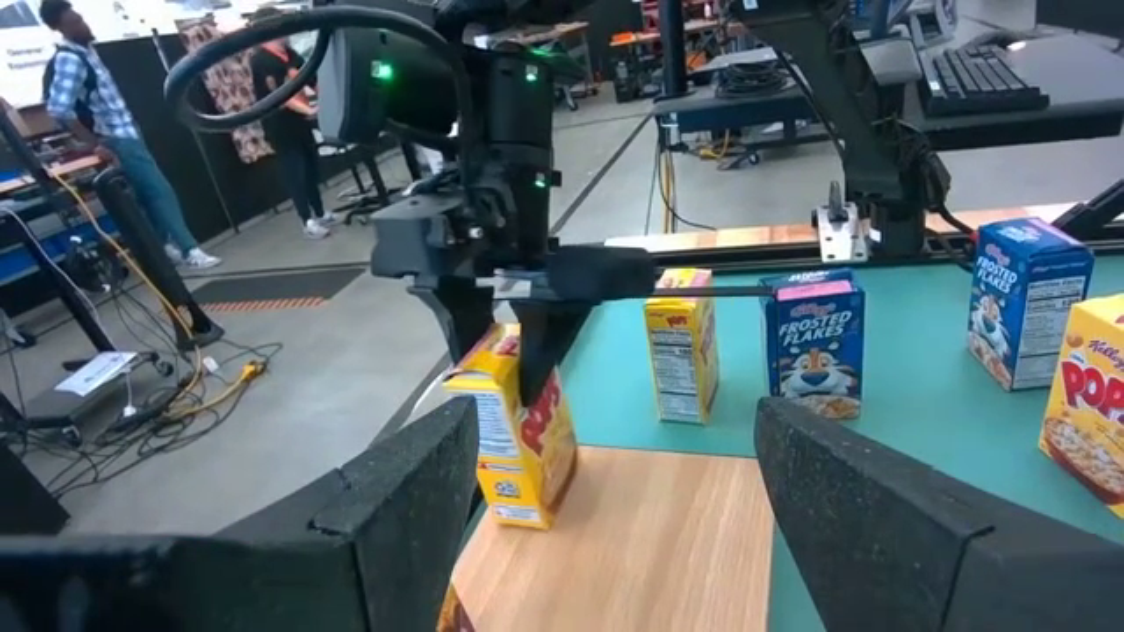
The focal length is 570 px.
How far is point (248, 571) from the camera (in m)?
0.042
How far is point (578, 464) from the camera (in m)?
0.429
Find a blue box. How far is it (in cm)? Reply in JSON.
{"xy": [814, 315], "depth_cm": 43.1}
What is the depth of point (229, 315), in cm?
348.0
